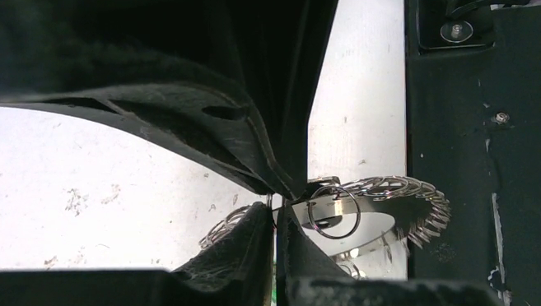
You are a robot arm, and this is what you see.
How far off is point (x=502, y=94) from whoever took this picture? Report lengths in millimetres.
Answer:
Approx. 315 mm.
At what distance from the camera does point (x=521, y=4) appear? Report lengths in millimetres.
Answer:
Approx. 354 mm.
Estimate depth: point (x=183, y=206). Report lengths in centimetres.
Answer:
Approx. 35.7 cm.
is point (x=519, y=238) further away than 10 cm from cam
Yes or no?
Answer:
Yes.
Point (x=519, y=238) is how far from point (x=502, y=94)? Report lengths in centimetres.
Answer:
Approx. 13.4 cm.
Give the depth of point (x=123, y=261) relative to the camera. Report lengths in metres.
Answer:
Approx. 0.346 m.
